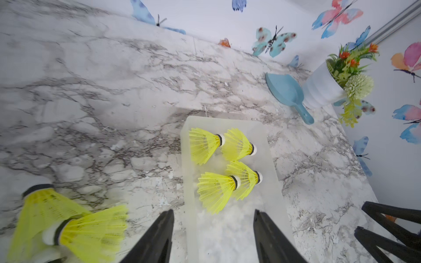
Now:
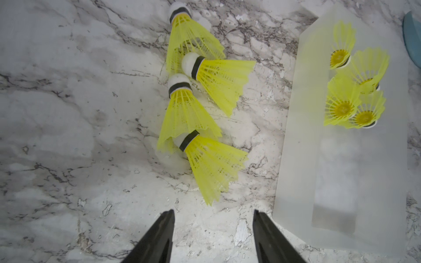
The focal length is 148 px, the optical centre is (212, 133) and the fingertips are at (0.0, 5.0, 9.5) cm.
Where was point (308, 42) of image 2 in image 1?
[184, 142]
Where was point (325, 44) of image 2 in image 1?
[189, 150]
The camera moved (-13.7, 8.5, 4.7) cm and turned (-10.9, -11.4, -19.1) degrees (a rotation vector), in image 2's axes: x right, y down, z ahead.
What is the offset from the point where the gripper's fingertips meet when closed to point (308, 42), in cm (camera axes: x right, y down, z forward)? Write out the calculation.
Match in image 1: (184, 142)
Lens distortion: small
With the camera's turn undone = (184, 142) rotated by (10.9, 11.4, 19.1) degrees = (216, 109)
Disparity in x = 216 − 308 = -92 px
Pixels from centre = 216 − 212 = 4 px
Depth = (focal length × move right − pixels from centre × move ahead) ÷ disparity = (148 × (-13.7) − 4 × 4.7) ÷ (-92) = (-2027.6 − 18.8) ÷ (-92) = -2046.4 ÷ (-92) = 22.2 cm
Right of the camera ≈ 14.4 cm
Down from the camera ≈ -12.8 cm
Offset = (right, down, depth) − fingertips = (14.4, -12.8, 22.2) − (0.0, 5.0, 9.5) = (14.4, -17.8, 12.7) cm
Between the fingers? no
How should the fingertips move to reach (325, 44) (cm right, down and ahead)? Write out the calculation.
Match in image 1: (189, 150)
Lens distortion: small
With the camera's turn undone = (189, 150) rotated by (10.9, 11.4, 19.1) degrees = (219, 119)
Disparity in x = 219 − 325 = -106 px
Pixels from centre = 219 − 212 = 7 px
Depth = (focal length × move right − pixels from centre × move ahead) ÷ disparity = (148 × (-13.7) − 7 × 4.7) ÷ (-106) = (-2027.6 − 32.9) ÷ (-106) = -2060.5 ÷ (-106) = 19.4 cm
Right of the camera ≈ 14.9 cm
Down from the camera ≈ -11.0 cm
Offset = (right, down, depth) − fingertips = (14.9, -11.0, 19.4) − (0.0, 5.0, 9.5) = (14.9, -16.0, 9.9) cm
Between the fingers? no
